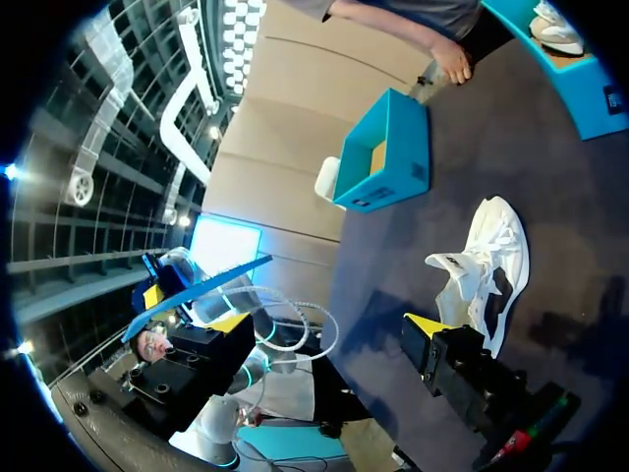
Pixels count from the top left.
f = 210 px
depth reading for the spot at 285,120	1.98 meters
camera distance the spot at 271,173 minus the spot at 456,270	1.79 meters
the spot at 402,277 depth value	0.51 meters
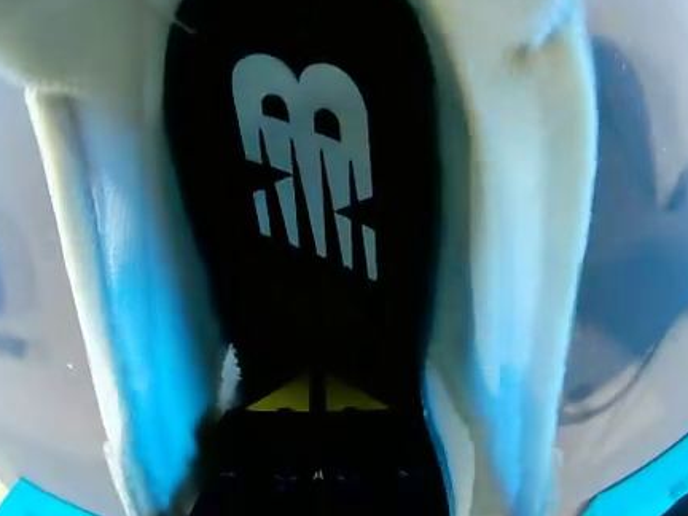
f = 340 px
depth reading for the spot at 601,177	0.11 meters
the spot at 56,328 depth value	0.14 meters
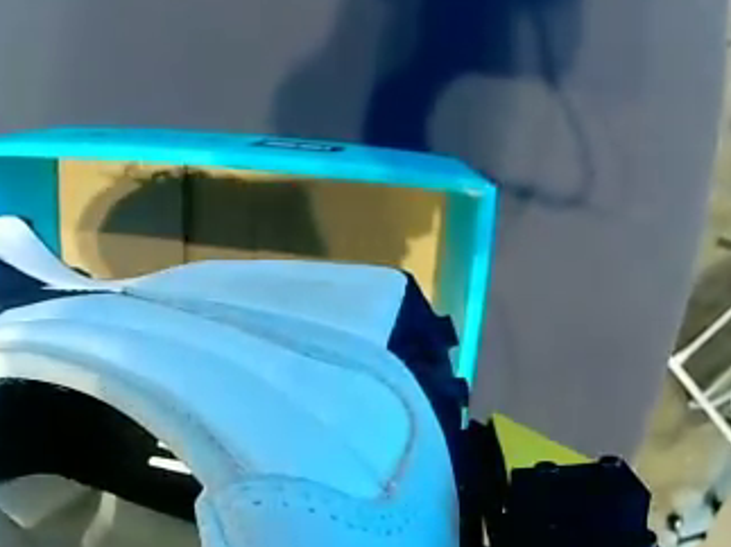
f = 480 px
depth reading for the spot at 261,179	0.36 meters
the spot at 598,505 depth value	0.07 meters
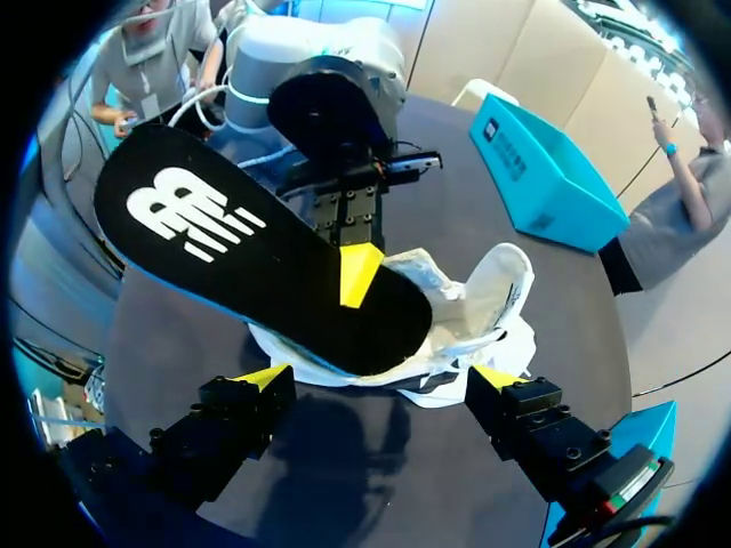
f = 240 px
depth reading for the spot at 297,312	0.11 meters
the spot at 298,327 depth value	0.11 meters
